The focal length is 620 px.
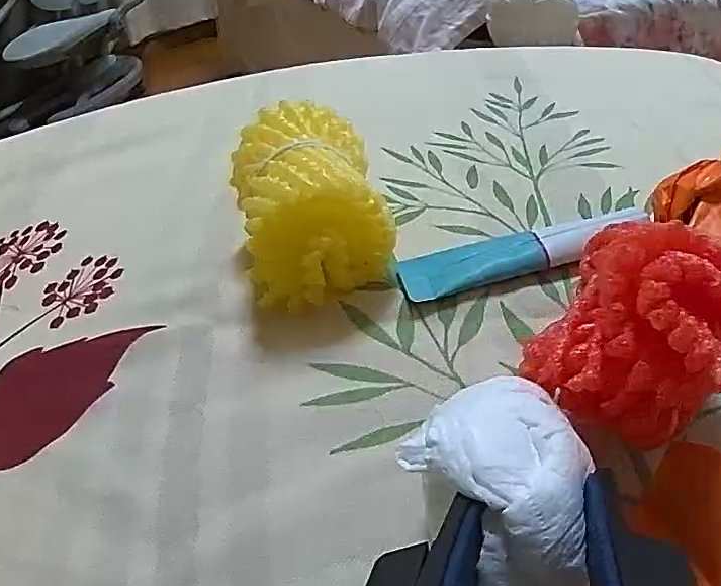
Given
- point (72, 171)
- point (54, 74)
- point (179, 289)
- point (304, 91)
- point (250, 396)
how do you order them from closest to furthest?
point (250, 396)
point (179, 289)
point (72, 171)
point (304, 91)
point (54, 74)

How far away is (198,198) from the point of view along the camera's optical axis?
27.9 cm

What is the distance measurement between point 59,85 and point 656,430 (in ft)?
8.64

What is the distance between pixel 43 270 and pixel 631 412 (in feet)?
0.82

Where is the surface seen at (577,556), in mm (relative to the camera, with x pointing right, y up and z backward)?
(38, -48, -101)

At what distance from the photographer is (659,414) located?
11.8 cm

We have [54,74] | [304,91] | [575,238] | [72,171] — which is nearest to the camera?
[575,238]

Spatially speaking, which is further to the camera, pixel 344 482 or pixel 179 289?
pixel 179 289

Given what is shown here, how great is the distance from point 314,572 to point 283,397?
57 millimetres

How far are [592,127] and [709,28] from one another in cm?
56.1

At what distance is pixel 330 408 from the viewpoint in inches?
6.97

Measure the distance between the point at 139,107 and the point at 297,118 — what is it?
0.22 meters

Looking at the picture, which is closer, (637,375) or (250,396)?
(637,375)

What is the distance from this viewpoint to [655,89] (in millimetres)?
331

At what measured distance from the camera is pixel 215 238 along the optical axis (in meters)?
0.25

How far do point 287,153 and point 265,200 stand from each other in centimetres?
2.2

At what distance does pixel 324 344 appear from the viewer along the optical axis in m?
0.20

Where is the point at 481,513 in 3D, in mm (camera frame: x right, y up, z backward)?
(21, -39, -104)

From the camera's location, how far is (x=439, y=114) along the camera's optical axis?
314 mm

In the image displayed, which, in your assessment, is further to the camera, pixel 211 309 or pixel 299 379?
pixel 211 309

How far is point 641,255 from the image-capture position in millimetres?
122

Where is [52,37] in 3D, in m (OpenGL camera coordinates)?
(-1.163, 0.901, -1.905)

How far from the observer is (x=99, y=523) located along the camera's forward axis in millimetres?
157
